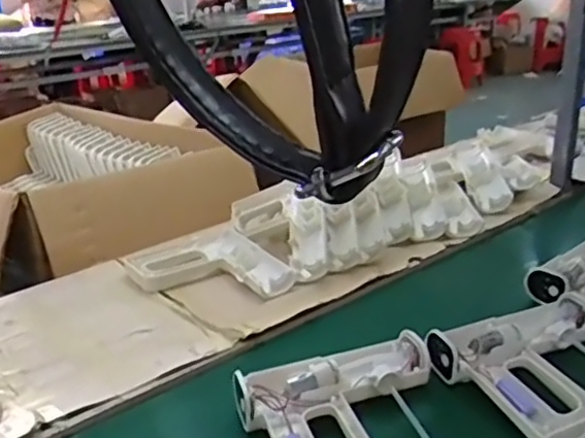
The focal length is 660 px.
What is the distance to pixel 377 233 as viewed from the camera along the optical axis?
3.472ft

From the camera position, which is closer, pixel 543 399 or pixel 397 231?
pixel 543 399

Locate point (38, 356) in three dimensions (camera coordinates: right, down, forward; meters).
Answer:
(-0.314, 0.170, 0.808)

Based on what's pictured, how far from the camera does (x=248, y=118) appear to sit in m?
0.171

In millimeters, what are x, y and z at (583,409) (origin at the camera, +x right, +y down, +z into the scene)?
(281, 184, 648)

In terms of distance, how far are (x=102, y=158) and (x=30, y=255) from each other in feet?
1.338

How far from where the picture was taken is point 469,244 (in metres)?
1.095

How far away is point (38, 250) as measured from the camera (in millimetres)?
1053

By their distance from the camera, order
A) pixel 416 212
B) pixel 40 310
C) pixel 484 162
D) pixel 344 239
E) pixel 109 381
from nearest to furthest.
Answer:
pixel 109 381 < pixel 40 310 < pixel 344 239 < pixel 416 212 < pixel 484 162

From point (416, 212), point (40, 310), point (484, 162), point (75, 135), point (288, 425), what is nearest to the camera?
point (288, 425)

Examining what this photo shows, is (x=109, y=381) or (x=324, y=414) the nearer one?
(x=324, y=414)

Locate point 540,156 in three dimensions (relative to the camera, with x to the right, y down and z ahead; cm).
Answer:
(52.8, -13.4, 143.5)

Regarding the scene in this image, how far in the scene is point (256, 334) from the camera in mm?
814

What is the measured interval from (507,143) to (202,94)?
1.433 metres

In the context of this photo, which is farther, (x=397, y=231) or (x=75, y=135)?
(x=75, y=135)

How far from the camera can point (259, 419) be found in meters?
0.655

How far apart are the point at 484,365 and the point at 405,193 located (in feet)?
1.485

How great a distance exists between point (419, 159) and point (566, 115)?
18.83 inches

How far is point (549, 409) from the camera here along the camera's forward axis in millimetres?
664

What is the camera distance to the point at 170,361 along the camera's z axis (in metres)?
0.774

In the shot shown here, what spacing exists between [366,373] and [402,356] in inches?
2.03

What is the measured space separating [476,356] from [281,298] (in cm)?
28.2

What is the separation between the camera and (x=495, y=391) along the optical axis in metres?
0.690
